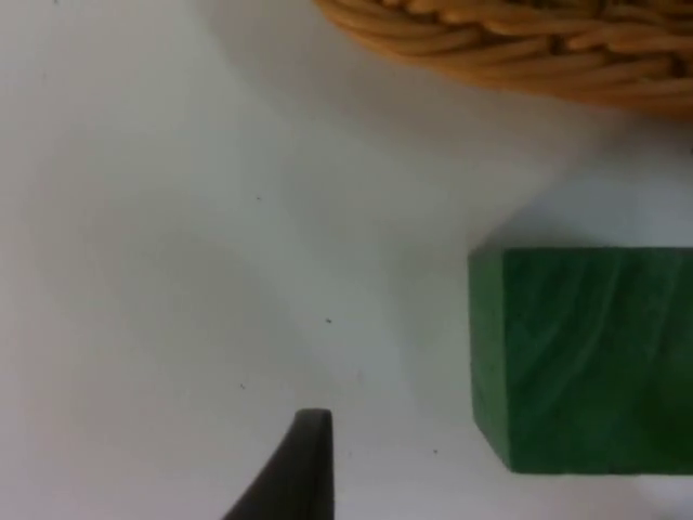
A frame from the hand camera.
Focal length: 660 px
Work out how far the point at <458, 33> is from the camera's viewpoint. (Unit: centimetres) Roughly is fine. About 13 centimetres from the camera.
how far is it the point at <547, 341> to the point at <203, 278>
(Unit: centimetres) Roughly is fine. Roughly 10 centimetres in a straight line.
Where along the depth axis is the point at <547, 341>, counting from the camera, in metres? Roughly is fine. Close to 0.14 metres.
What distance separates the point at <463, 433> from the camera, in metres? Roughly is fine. I'd estimate 0.19 metres.
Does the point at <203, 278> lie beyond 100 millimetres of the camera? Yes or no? Yes.
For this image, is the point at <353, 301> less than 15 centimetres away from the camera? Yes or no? No.
